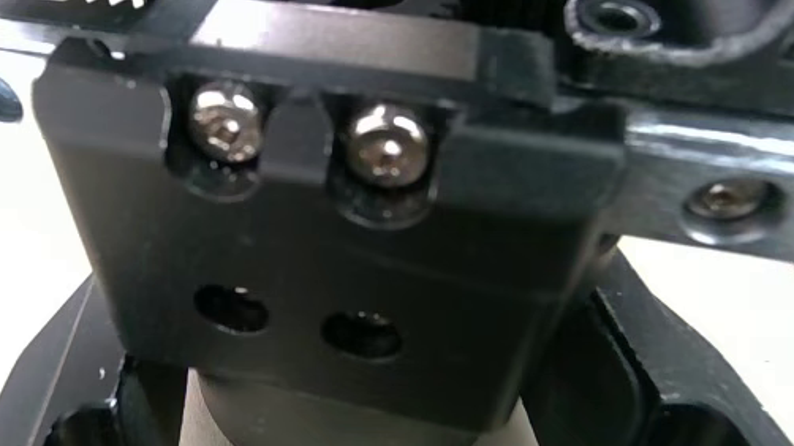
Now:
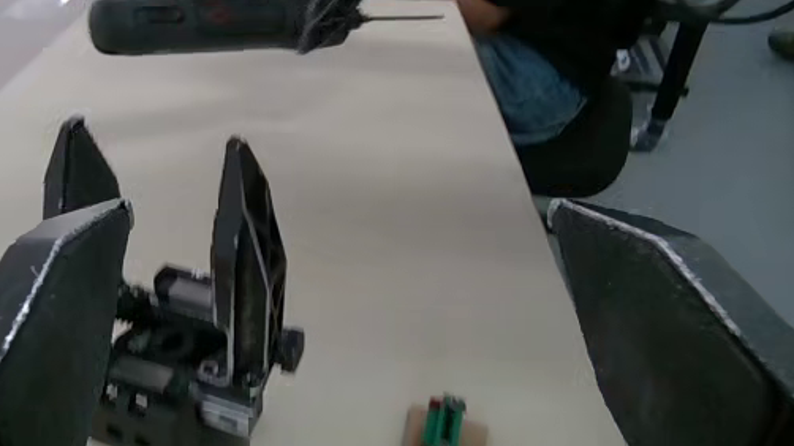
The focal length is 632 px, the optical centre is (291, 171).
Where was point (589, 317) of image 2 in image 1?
on the gripper
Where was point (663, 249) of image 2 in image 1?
on the gripper
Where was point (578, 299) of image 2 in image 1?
on the gripper
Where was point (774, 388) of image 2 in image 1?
on the gripper
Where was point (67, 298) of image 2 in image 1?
on the gripper
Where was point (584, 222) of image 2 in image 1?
on the gripper
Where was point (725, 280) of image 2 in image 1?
on the gripper
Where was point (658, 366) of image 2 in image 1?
on the gripper
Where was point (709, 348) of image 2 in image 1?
on the gripper
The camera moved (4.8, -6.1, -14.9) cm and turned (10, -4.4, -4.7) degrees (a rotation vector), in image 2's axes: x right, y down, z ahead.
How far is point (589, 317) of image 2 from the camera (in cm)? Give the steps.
In image 1: it moves with the camera, so can't triangulate
Depth ≈ 9.1 cm
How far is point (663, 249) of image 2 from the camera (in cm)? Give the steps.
In image 1: it moves with the camera, so can't triangulate
Depth ≈ 7.4 cm
